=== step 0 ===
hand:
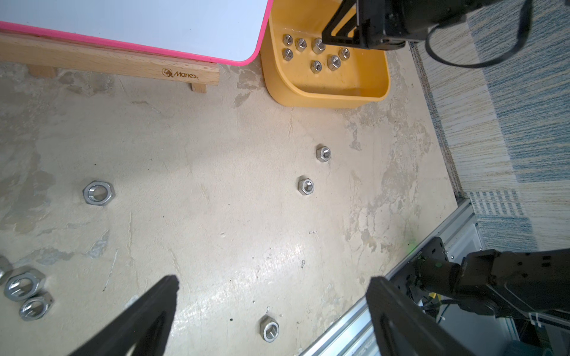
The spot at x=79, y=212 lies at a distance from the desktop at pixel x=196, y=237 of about 0.120m.
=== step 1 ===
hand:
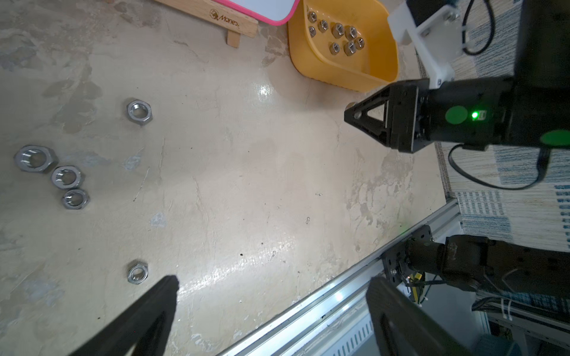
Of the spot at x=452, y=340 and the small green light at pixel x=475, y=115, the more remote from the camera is the small green light at pixel x=475, y=115.
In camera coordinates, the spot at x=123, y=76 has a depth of 0.234m.
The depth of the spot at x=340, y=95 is 0.411m.
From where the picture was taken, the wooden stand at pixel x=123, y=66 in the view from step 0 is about 0.195m away.
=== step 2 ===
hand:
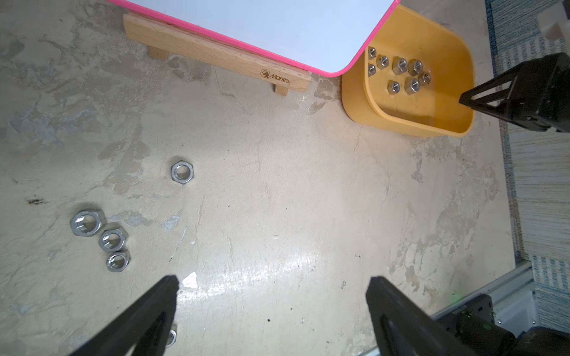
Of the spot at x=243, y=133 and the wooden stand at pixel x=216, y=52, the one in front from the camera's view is the wooden stand at pixel x=216, y=52.
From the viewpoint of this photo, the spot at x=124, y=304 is 0.211m away.
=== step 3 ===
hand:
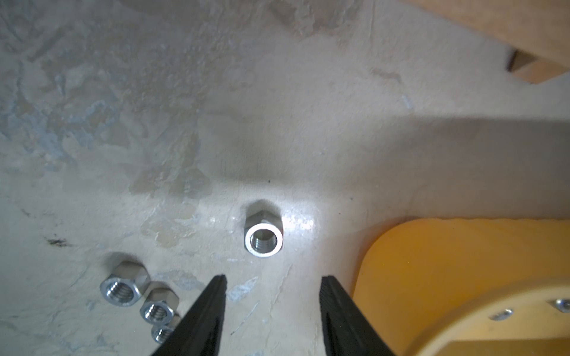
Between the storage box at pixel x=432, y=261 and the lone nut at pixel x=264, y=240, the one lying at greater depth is the lone nut.
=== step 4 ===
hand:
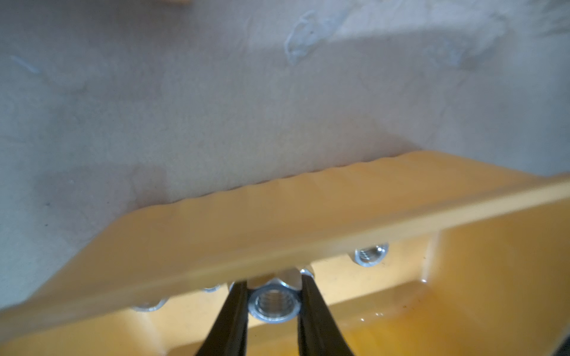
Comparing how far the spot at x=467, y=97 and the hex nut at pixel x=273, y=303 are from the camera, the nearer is the hex nut at pixel x=273, y=303.
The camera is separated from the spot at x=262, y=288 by 0.077m.
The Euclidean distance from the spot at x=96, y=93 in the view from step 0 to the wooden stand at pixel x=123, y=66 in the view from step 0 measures 0.065m.
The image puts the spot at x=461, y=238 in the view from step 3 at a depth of 0.105m.
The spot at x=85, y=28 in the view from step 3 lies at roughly 0.093m from the camera.
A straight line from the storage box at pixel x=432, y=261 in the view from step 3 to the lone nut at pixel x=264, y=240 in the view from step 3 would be 0.090m long.
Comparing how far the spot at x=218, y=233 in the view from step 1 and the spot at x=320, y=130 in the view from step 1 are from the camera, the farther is the spot at x=320, y=130 in the view from step 1.
